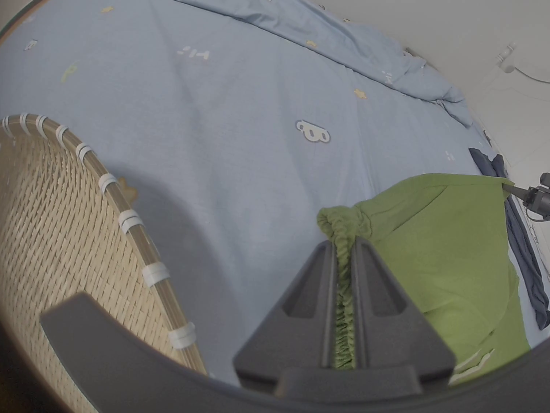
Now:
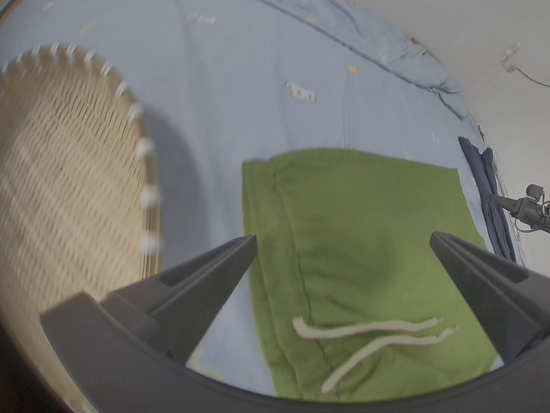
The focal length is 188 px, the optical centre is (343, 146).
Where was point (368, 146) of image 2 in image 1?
[391, 182]
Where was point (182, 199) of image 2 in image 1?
[204, 290]
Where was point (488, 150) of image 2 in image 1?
[498, 156]
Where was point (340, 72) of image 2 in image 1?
[349, 100]
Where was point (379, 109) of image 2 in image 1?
[394, 136]
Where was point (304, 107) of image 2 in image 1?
[321, 150]
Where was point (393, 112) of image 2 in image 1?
[407, 136]
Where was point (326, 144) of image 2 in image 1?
[350, 191]
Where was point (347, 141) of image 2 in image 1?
[370, 182]
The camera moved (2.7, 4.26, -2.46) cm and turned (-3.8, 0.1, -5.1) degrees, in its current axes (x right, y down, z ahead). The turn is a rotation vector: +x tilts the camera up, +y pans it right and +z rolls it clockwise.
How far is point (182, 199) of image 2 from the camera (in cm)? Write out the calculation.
Same point in image 1: (204, 290)
Lens distortion: too large to triangulate
Estimated depth ≈ 12.4 cm
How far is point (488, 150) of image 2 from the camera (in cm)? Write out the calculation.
Same point in image 1: (498, 156)
Lens distortion: too large to triangulate
Estimated depth ≈ 70.2 cm
